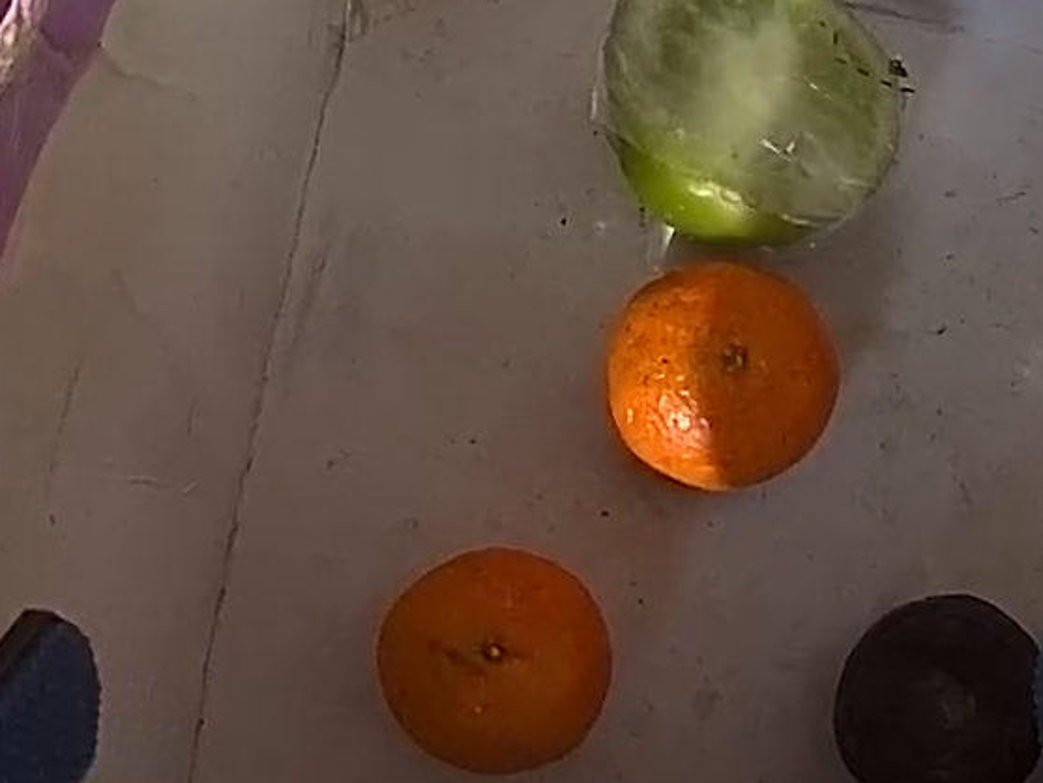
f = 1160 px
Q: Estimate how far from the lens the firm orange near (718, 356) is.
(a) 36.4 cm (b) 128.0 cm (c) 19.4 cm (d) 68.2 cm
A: c
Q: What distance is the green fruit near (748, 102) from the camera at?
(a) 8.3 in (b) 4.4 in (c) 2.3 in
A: a
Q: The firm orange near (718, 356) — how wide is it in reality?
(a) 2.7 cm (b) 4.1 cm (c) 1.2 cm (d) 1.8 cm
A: b
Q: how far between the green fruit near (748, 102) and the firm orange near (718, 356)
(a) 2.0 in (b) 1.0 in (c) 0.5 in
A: a
